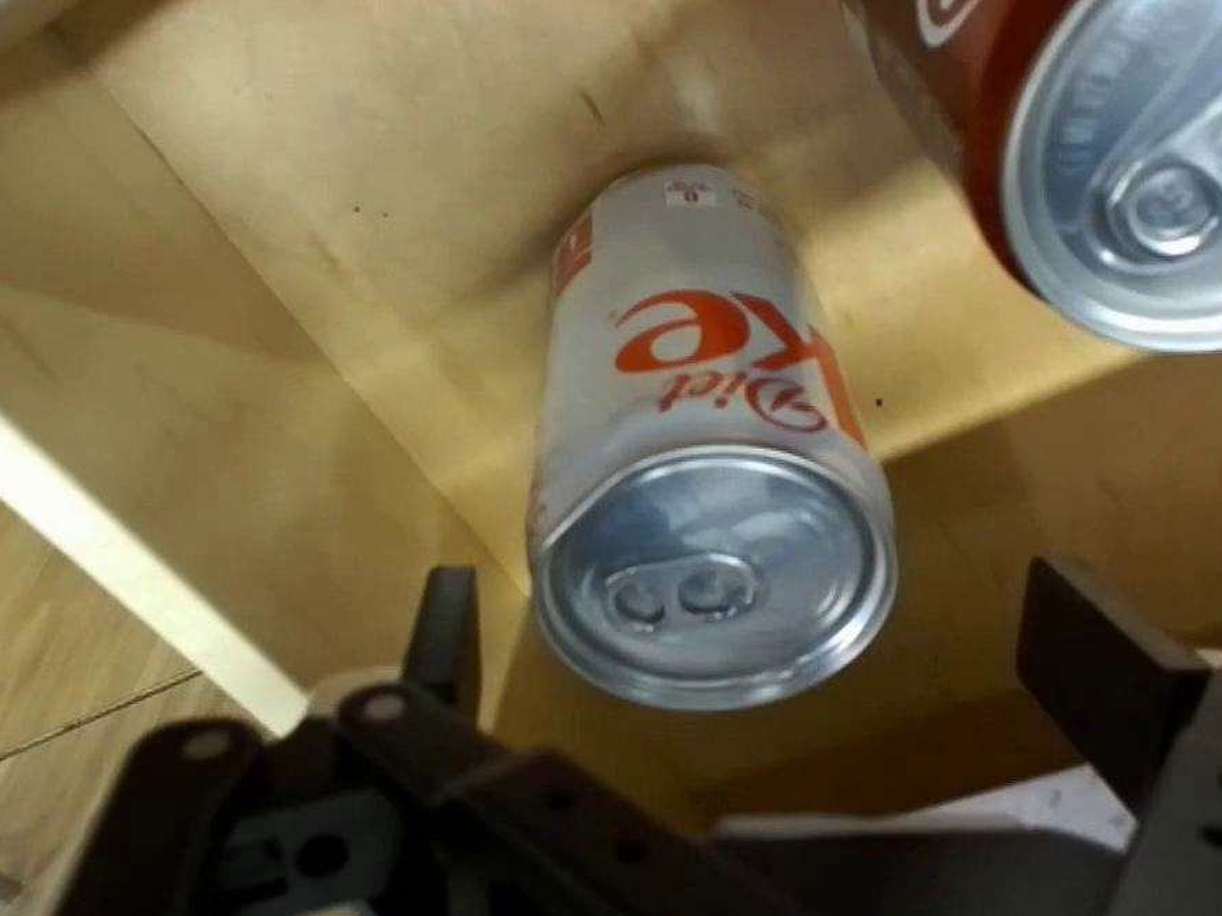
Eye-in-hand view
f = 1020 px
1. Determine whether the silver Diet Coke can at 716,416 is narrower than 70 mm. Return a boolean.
True
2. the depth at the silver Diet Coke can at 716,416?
Depth: 0.134 m.
